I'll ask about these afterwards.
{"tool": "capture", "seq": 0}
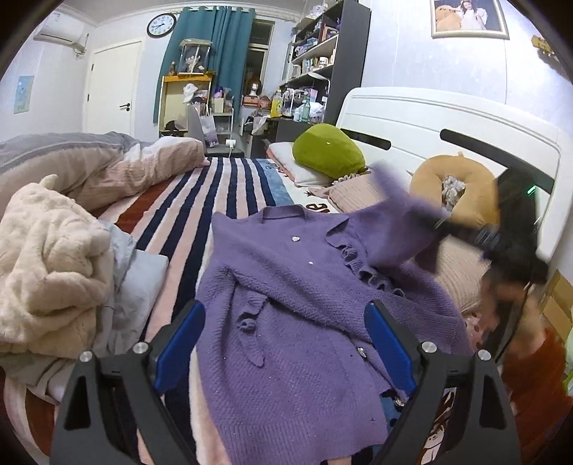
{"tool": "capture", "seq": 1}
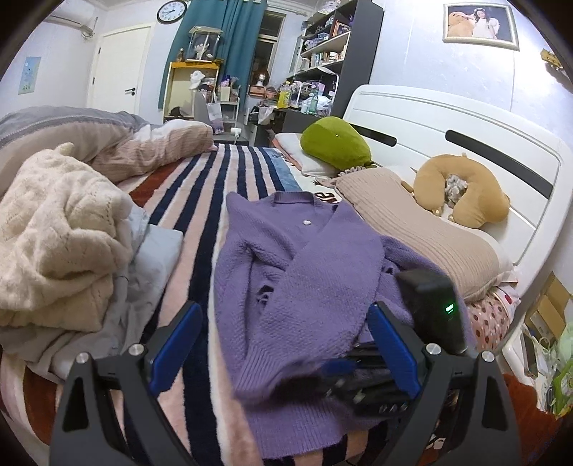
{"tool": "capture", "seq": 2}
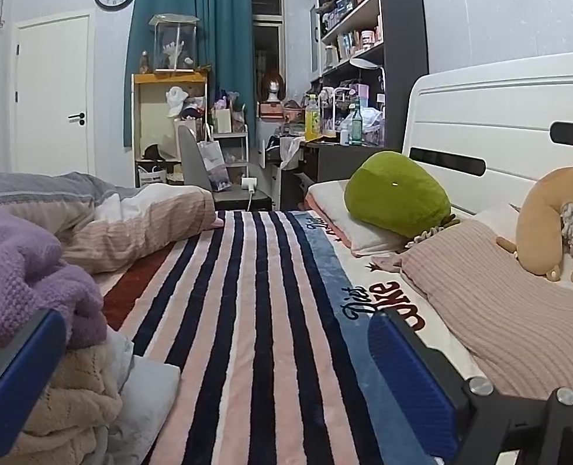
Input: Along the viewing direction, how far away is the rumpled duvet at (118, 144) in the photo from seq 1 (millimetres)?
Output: approximately 504 mm
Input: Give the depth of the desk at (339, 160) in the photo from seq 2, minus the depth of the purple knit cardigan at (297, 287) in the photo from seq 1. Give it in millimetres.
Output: 1345 mm
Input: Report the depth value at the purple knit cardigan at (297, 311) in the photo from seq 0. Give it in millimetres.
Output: approximately 315 mm
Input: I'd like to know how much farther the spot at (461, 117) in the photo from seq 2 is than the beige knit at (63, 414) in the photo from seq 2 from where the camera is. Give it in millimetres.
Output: approximately 978 mm
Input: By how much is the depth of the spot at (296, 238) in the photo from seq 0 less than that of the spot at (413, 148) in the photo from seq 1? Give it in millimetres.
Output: 343 mm
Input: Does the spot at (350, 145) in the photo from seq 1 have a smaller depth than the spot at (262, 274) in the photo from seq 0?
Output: no
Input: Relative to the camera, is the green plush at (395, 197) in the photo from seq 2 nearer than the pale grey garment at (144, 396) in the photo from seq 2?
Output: no
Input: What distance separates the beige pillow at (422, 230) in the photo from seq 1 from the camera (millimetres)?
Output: approximately 511 mm
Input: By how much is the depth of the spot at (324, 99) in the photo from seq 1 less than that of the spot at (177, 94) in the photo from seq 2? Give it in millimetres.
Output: 1161 mm
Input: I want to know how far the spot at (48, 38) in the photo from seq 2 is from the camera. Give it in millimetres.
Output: approximately 2527 mm
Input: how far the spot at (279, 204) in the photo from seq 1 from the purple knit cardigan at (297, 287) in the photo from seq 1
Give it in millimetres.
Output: approximately 358 mm
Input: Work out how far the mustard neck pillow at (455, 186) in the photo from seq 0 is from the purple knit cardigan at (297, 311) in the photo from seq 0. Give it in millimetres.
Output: approximately 688 mm
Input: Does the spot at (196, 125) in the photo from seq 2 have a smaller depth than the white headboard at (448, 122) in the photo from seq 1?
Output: no
